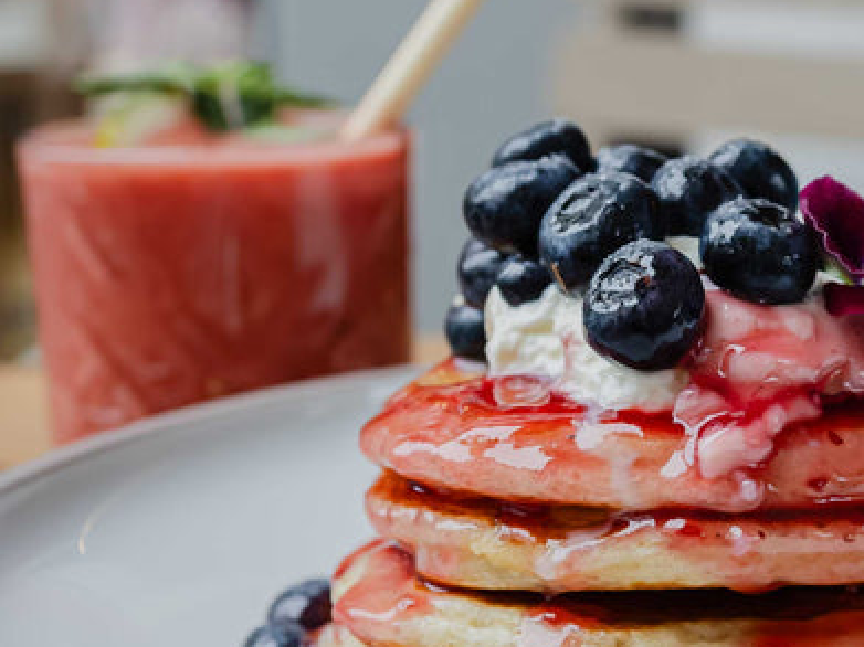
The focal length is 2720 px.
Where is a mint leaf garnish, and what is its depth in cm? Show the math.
Position in the image: (208, 91)
Edge pixels: (76, 80), (330, 102)
Size in pixels = √((330 - 76)² + (102 - 80)²) = 255 px
True size ≈ 5.5 cm
Depth = focal length · true size / size in pixels = 2720 · 5.5 / 255 = 58.7 cm
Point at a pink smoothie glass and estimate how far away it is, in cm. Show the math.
Position in the image: (213, 263)
Edge pixels: (36, 290), (407, 232)
Size in pixels = √((407 - 36)² + (290 - 232)²) = 376 px
True size ≈ 7.8 cm
Depth = focal length · true size / size in pixels = 2720 · 7.8 / 376 = 56.4 cm
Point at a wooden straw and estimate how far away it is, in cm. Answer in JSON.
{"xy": [436, 29], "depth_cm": 55.7}
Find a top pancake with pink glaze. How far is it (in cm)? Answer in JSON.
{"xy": [666, 449], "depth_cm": 38.8}
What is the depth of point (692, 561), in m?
0.386
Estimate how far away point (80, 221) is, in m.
0.563
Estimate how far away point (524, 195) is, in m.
0.418
